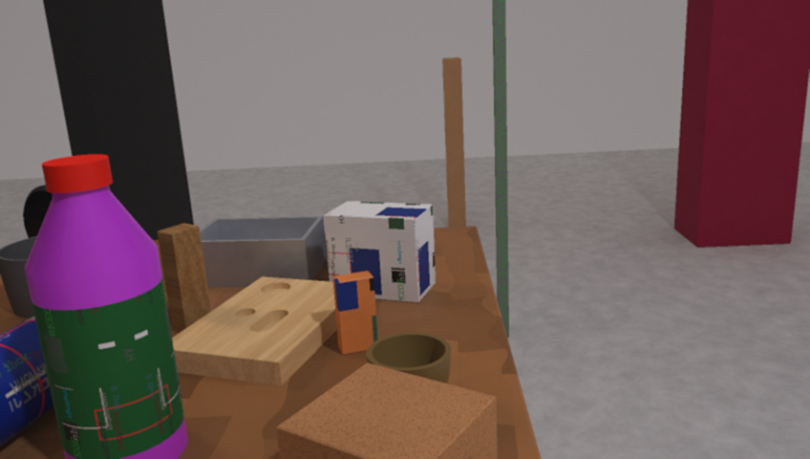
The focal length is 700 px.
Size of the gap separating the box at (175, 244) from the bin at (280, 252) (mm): 72
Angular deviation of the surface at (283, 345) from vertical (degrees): 90
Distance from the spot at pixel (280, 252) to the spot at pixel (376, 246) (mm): 99
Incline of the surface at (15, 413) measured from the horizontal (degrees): 83
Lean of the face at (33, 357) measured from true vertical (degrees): 40
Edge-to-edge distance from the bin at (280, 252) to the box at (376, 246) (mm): 29
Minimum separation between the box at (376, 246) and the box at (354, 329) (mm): 75
